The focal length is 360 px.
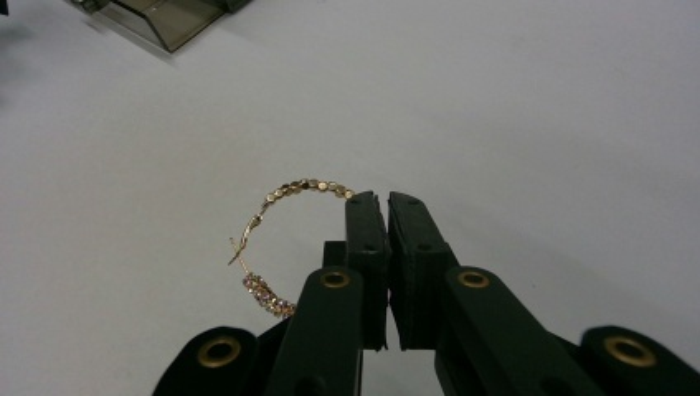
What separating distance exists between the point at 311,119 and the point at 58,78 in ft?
0.74

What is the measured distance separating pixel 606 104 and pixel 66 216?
0.31 metres

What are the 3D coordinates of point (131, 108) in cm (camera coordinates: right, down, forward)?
(-15.3, -6.3, 25.0)

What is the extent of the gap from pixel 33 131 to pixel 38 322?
0.507 ft

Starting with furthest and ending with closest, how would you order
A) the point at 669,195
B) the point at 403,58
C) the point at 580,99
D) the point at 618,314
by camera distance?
the point at 403,58 → the point at 580,99 → the point at 669,195 → the point at 618,314

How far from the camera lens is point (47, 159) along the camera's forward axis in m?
0.23

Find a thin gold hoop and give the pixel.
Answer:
(284, 192)

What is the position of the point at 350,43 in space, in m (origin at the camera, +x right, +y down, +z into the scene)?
(0.001, -0.107, 0.249)

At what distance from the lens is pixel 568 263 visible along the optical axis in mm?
149

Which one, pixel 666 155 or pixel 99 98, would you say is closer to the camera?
pixel 666 155

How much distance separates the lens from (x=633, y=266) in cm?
14.4

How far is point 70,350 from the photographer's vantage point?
0.16 meters

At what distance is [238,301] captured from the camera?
16.3 centimetres

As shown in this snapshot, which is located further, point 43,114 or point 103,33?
point 103,33

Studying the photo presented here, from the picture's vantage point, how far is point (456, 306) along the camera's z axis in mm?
64

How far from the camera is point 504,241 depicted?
158 mm

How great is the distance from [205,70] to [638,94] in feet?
0.89

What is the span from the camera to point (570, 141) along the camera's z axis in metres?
0.18
